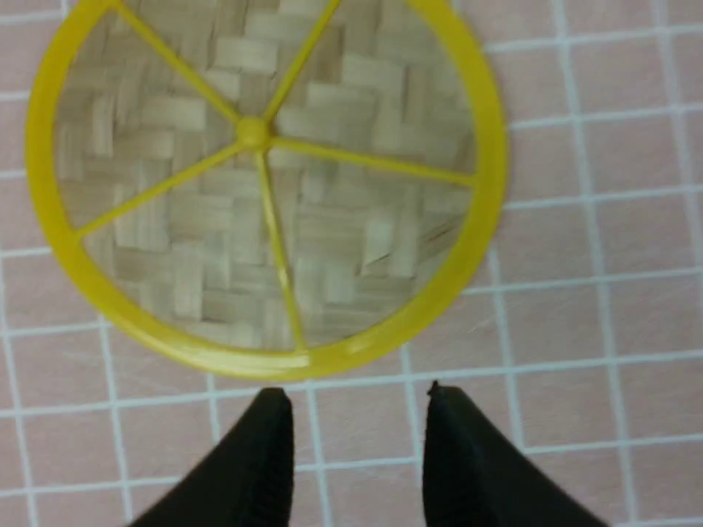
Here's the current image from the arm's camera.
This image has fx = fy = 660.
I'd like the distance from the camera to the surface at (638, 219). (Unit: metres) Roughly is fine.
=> 0.31 metres.
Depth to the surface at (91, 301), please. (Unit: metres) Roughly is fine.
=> 0.30 metres.
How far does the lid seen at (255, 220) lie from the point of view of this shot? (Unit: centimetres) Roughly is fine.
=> 28 centimetres.
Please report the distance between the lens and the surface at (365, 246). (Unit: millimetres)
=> 286 millimetres.
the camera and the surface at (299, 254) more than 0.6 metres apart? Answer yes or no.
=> No.
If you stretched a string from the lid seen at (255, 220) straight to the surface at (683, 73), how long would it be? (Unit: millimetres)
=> 210 millimetres.
